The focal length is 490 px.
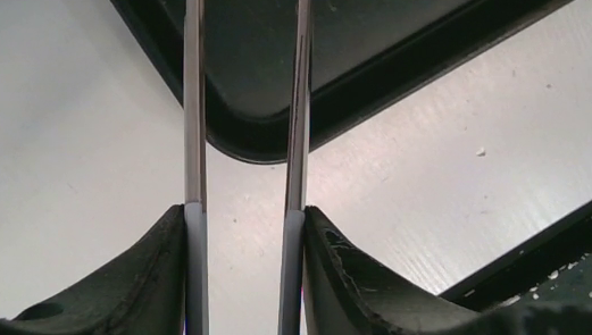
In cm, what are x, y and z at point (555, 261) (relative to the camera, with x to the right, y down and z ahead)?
(16.2, 5.9, 32.2)

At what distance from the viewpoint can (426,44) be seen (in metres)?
0.247

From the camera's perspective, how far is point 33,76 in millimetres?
226

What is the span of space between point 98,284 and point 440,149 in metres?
0.228

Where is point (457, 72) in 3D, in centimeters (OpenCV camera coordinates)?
(8.3, -5.0, 26.2)

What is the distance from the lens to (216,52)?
23.7 centimetres

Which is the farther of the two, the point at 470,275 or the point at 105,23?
the point at 470,275

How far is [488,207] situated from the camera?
0.980ft

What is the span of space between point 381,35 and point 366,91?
3.0 cm

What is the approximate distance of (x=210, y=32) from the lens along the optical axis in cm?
23.3

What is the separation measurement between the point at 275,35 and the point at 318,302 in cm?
16.6

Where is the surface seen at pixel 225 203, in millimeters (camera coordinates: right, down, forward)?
(-40, 20, 270)

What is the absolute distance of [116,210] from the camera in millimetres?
261

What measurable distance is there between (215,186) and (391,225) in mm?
106

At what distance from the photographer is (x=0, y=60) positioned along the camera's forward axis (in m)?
0.221

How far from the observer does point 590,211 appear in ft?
1.033

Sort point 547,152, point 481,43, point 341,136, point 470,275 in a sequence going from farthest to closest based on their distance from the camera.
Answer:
point 470,275 → point 547,152 → point 341,136 → point 481,43

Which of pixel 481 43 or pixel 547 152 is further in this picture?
pixel 547 152

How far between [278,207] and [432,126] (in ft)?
0.311

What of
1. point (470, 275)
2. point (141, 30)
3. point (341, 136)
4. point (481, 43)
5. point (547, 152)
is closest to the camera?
point (141, 30)

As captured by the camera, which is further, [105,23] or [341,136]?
[341,136]

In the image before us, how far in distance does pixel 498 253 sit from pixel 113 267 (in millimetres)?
274

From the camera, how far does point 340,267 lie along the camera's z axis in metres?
0.096
